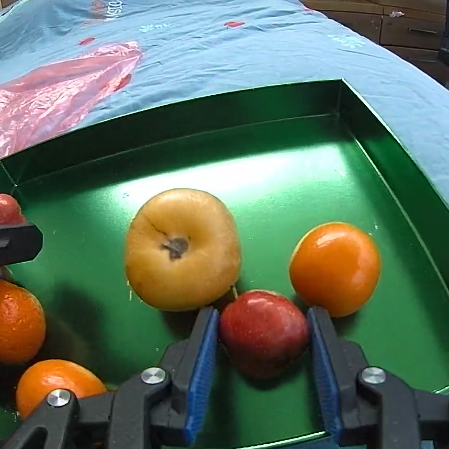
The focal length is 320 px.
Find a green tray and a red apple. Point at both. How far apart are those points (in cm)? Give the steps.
Green tray: at (296, 157), depth ≈ 21.2 cm
Red apple: at (264, 332), depth ≈ 10.6 cm
Difference across the image ≈ 8.7 cm
Depth difference = 21.2 − 10.6 = 10.6 cm
Total distance = √(difference across the image² + depth difference²) = √(8.7² + 10.6²) = 13.7 cm
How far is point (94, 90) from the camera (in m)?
0.32
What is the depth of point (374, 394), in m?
0.07
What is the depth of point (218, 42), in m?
0.43
